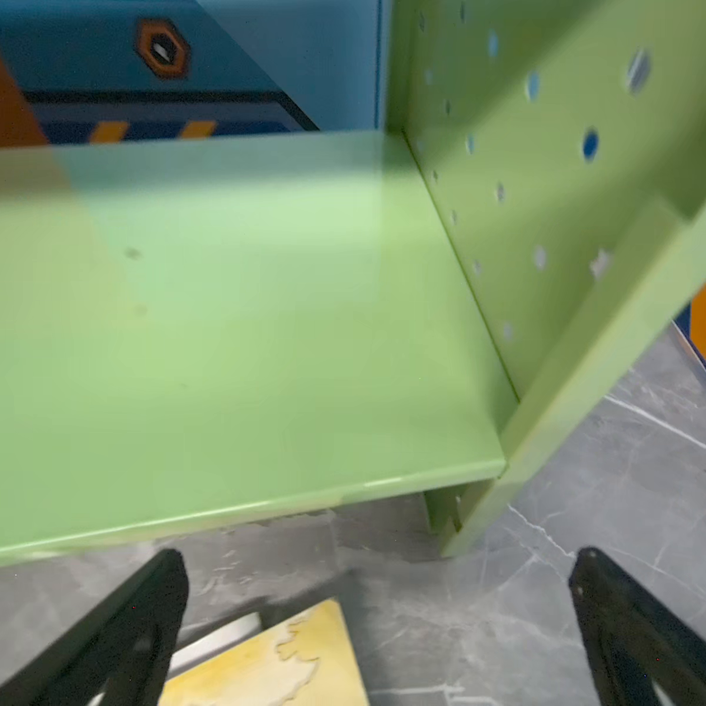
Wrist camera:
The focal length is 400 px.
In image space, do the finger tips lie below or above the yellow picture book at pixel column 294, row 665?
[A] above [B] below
A
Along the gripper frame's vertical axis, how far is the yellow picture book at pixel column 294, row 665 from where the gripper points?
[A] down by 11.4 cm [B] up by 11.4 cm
A
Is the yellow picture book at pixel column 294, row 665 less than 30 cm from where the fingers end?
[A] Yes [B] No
A
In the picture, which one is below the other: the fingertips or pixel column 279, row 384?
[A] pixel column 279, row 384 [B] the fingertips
B
